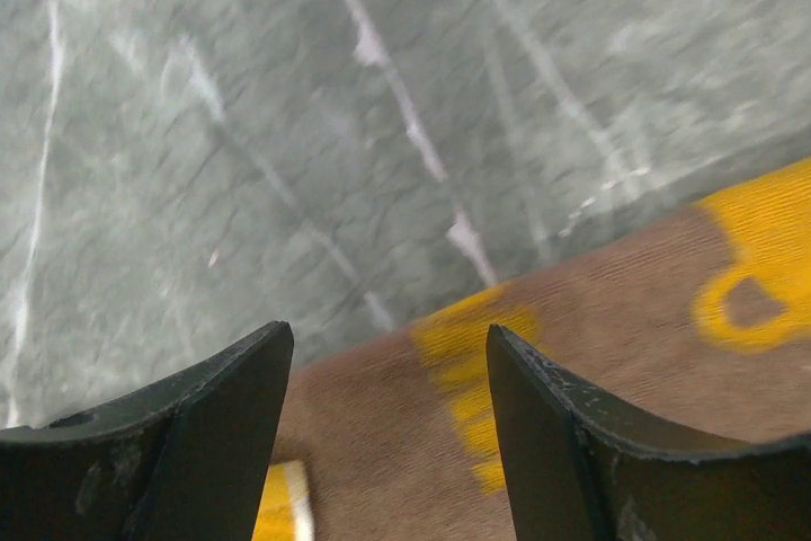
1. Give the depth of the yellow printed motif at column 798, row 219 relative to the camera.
15.5 cm
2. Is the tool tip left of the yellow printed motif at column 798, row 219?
yes
